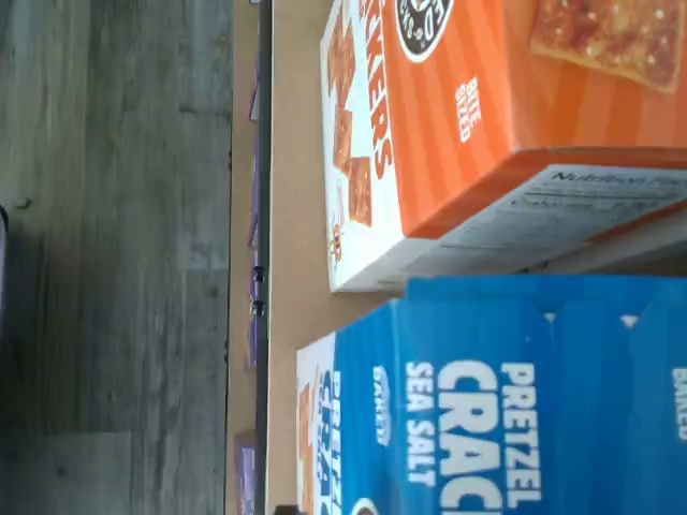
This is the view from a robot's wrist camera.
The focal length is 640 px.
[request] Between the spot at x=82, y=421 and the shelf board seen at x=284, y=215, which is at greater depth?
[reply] the spot at x=82, y=421
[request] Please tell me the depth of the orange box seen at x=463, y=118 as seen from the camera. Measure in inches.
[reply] It's roughly 6.2 in from the lens.
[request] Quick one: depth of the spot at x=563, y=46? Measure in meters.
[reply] I'd estimate 0.137 m.
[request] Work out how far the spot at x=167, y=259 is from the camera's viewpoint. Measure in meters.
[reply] Somewhere near 1.021 m.
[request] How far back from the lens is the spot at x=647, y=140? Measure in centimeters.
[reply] 13.6 cm.
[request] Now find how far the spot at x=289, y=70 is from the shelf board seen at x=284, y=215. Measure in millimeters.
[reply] About 81 mm apart.
